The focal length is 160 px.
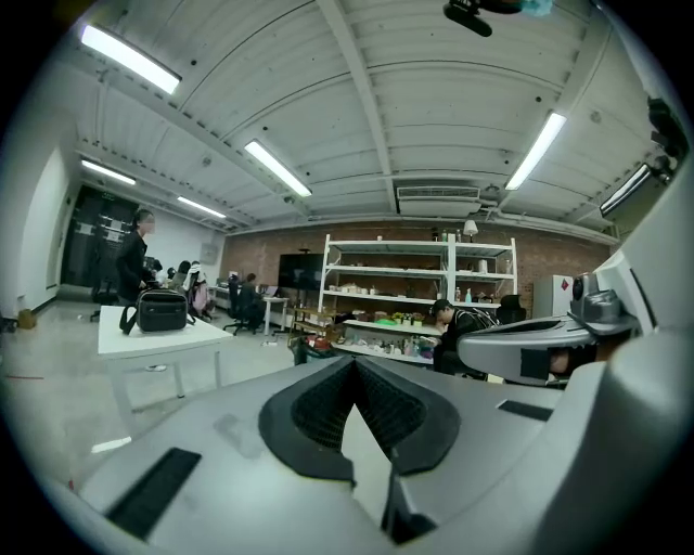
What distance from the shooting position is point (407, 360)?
6.883 ft

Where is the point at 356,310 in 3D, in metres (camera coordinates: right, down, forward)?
(0.111, 0.631, 3.071)

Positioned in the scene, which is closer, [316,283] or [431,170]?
[431,170]

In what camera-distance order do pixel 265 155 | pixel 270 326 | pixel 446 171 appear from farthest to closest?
pixel 270 326 → pixel 446 171 → pixel 265 155

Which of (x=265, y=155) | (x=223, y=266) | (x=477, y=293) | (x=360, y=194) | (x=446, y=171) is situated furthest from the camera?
(x=223, y=266)

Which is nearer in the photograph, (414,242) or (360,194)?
(414,242)

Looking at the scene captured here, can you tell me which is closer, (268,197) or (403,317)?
(403,317)

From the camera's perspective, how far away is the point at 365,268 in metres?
2.578

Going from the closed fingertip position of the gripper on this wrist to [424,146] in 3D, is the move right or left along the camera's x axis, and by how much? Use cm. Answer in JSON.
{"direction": "right", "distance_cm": 90.8}

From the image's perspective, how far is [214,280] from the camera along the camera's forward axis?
14.458 feet

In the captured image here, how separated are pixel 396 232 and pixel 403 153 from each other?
4.795ft

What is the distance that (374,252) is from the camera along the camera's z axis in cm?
303.5

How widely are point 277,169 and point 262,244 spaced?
114.06 inches

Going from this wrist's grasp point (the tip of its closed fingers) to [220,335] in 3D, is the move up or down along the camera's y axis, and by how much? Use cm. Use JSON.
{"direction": "down", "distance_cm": 23.4}

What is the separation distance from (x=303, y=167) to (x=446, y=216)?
2565 mm

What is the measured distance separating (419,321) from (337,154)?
2.665 meters

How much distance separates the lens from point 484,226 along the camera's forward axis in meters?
2.439

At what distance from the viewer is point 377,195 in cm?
284.6

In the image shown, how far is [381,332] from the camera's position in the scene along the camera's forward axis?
272.9cm

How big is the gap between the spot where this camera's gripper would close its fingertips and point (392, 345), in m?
2.467

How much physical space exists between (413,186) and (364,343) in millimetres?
2517

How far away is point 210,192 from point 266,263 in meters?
2.194

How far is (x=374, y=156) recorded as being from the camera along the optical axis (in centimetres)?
192.1

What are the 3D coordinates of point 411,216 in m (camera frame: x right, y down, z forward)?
(1.137, -1.139, 2.852)

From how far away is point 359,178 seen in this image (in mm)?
2284

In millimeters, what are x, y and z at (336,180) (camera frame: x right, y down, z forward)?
(-225, -1600, 2475)

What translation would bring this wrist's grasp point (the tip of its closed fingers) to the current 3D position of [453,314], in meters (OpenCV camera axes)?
(1.067, 0.338, 1.416)
